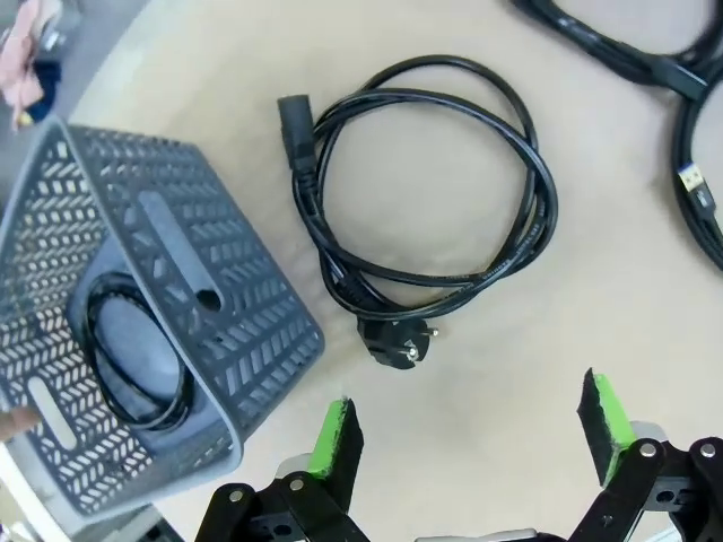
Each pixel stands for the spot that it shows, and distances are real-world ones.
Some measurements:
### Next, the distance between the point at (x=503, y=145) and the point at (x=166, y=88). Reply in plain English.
About 26.6cm.

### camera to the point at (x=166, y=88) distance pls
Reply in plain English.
Around 28.9cm.

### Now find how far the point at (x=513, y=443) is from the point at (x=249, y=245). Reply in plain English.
Estimated: 23.0cm.

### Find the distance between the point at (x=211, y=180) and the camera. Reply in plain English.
Close to 27.8cm.

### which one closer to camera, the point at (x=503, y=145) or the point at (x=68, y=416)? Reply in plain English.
The point at (x=503, y=145) is closer to the camera.

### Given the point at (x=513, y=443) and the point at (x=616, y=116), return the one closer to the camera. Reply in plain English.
The point at (x=616, y=116) is closer.

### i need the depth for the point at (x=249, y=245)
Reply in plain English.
About 27.0cm.

